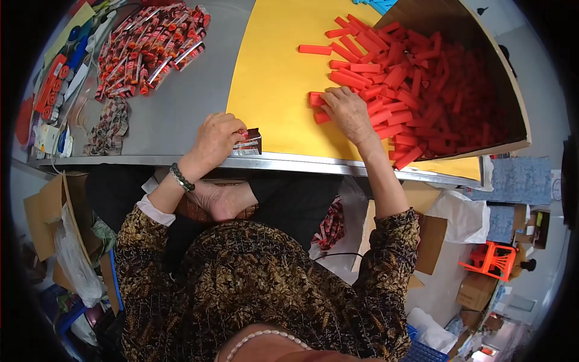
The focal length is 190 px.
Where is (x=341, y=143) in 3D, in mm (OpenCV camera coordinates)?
(106, -88, 397)

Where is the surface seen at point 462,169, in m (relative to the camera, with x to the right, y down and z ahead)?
(0.646, -0.052, 0.489)

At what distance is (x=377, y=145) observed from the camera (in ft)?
1.028

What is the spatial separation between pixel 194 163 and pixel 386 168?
324 millimetres

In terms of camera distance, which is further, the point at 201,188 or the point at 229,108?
the point at 201,188

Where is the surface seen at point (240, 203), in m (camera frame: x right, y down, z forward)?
(-0.140, 0.053, 0.474)

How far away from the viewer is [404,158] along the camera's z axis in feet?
1.323

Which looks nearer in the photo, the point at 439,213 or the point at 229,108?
the point at 229,108

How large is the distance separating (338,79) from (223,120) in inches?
10.95

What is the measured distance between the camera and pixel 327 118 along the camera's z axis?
1.236 ft

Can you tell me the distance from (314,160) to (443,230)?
0.792m

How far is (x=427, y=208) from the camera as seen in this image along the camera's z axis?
0.828 m

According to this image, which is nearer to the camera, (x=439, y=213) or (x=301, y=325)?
(x=301, y=325)

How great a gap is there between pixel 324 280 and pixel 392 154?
32.8 centimetres

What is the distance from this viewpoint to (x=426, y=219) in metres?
0.807

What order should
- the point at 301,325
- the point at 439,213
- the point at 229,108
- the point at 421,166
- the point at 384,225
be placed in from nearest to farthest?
the point at 301,325 → the point at 384,225 → the point at 229,108 → the point at 421,166 → the point at 439,213

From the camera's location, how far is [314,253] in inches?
38.32

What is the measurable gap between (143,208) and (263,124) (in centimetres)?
27.6

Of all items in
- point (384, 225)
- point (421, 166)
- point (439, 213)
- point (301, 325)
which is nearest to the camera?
point (301, 325)

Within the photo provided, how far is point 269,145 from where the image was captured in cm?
36.9

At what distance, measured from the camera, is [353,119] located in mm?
309

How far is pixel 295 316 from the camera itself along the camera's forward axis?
200mm

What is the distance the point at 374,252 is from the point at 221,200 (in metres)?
0.373
